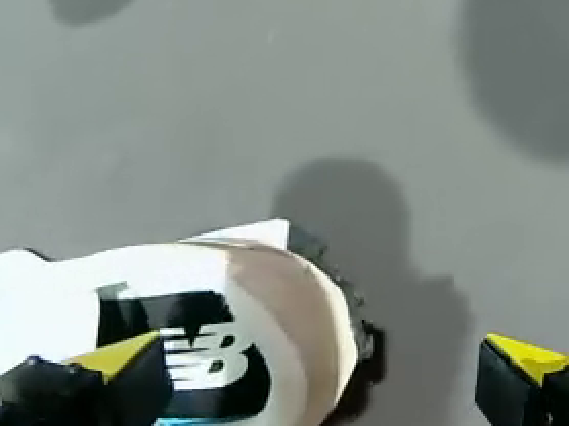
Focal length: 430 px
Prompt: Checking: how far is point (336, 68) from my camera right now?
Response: 232 mm.

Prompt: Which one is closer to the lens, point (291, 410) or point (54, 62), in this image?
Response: Point (291, 410).

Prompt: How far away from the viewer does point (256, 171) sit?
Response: 227 mm.

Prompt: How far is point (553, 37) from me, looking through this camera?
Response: 233 mm.

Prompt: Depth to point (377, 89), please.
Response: 230 mm.

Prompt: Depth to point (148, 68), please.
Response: 233 mm.

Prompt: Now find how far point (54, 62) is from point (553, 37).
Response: 327 mm.

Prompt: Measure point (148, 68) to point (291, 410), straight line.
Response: 197 mm.

